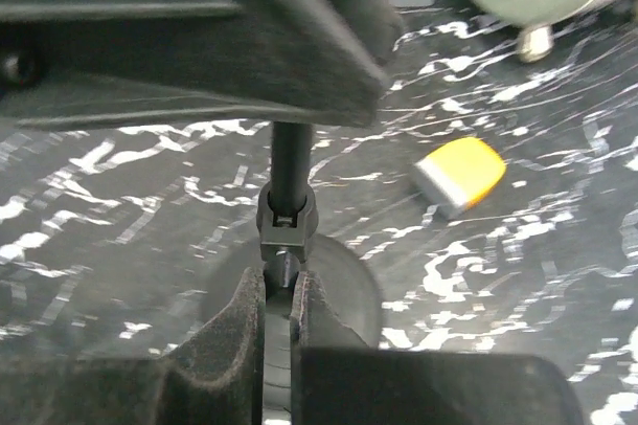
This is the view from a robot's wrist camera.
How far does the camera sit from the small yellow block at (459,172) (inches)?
12.1in
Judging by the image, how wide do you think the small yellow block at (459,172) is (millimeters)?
56mm
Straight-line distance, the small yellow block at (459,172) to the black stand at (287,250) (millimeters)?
198mm
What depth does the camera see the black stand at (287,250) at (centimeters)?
14.8cm
